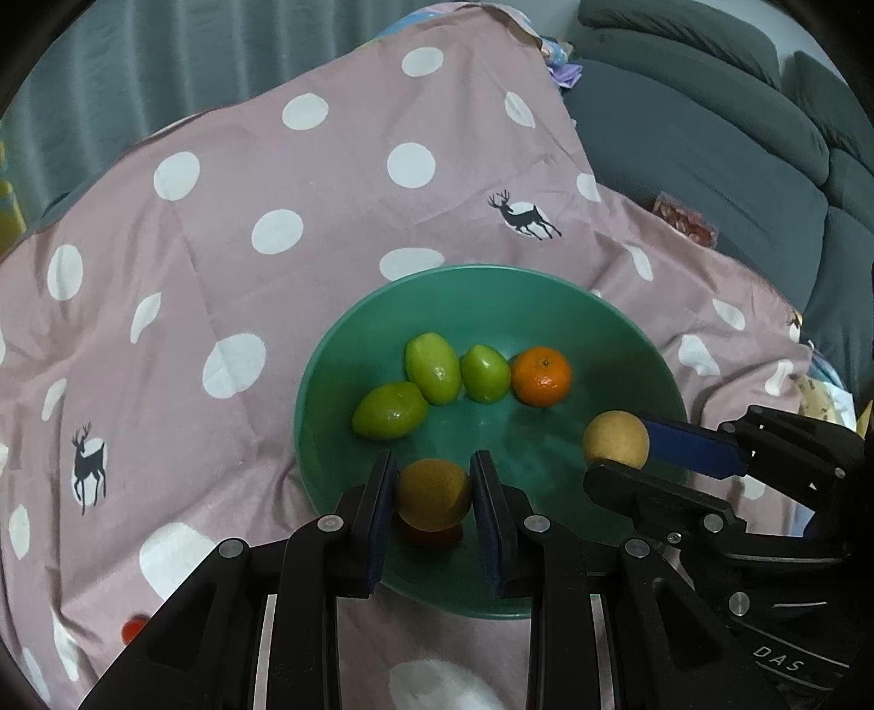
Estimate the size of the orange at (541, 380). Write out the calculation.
Actual size: about 4.2 cm
Endpoints: (541, 347), (541, 407)
Size in the image = 407 - 347 = 60 px
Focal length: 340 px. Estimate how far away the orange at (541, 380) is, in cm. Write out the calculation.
Distance from the camera = focal length * actual size / size in the image = 340 * 4.2 / 60 = 23.8 cm
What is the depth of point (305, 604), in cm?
5.0
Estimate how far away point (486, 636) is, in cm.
14.0
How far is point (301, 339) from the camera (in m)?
0.276
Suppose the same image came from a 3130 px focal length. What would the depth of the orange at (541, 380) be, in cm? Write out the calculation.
Distance from the camera = focal length * actual size / size in the image = 3130 * 4.2 / 60 = 219.1 cm
